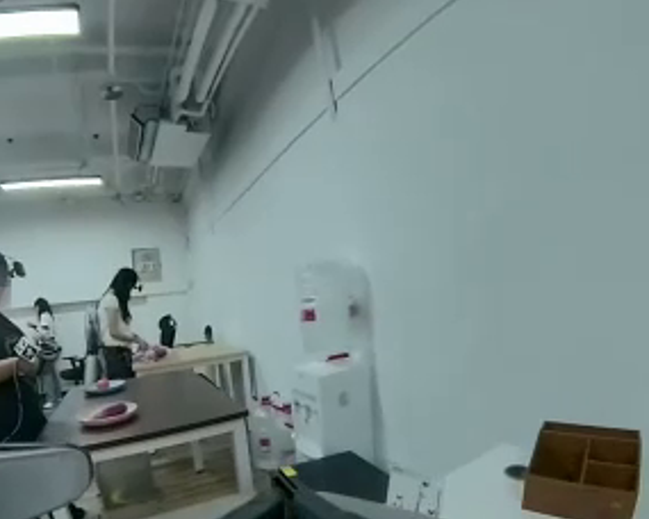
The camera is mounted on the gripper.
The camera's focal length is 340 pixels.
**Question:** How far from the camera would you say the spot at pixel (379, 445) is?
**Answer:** approximately 1.477 meters

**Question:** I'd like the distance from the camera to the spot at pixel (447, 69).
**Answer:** approximately 1.154 meters

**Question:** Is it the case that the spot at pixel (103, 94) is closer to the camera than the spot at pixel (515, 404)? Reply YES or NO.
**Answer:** NO

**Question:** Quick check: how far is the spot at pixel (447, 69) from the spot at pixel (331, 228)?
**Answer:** approximately 0.932 meters

